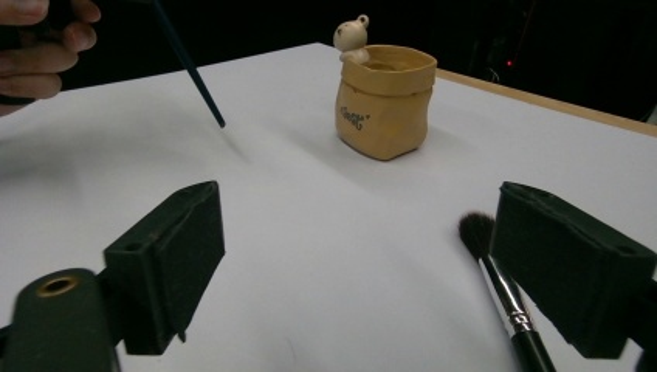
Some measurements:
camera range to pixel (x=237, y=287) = 7.2in
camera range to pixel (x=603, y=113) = 16.3in
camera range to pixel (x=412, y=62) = 11.4in
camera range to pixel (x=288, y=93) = 16.6in
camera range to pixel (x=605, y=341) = 2.6in
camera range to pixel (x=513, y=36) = 67.5in
